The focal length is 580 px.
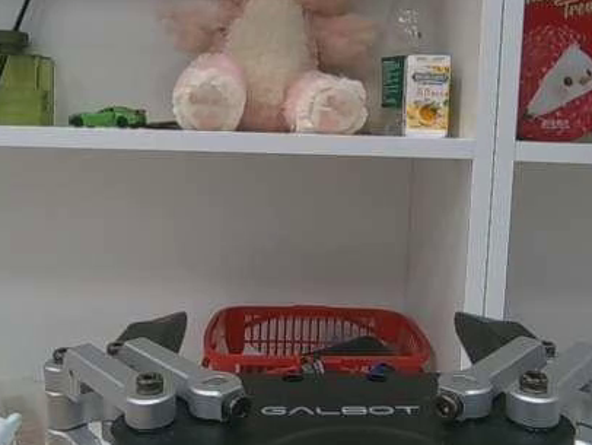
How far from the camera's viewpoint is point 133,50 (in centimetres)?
72.6

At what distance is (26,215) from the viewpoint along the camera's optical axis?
75.3 cm

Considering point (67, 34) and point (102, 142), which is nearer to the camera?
point (102, 142)

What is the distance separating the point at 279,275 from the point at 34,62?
1.338ft

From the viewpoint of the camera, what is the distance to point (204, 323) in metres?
0.784

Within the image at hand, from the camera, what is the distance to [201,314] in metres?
0.781

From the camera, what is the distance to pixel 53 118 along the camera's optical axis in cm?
72.7

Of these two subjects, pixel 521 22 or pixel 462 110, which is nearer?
pixel 521 22

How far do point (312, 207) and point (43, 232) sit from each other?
0.359 metres

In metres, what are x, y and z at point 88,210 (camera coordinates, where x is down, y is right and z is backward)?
(-0.016, -0.274, -0.754)

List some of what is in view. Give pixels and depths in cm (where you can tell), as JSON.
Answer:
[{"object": "tiny green toy car", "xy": [108, 118]}, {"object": "red basket", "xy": [312, 337], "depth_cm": 77.3}]

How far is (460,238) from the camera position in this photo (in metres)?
0.559

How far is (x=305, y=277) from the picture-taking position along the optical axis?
2.553 ft

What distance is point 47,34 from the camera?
720 millimetres

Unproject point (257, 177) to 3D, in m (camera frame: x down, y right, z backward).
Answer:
(-0.060, -0.051, -0.754)

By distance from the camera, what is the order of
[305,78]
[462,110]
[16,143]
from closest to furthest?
[16,143] → [462,110] → [305,78]

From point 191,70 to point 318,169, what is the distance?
0.885ft

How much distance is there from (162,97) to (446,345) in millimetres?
458
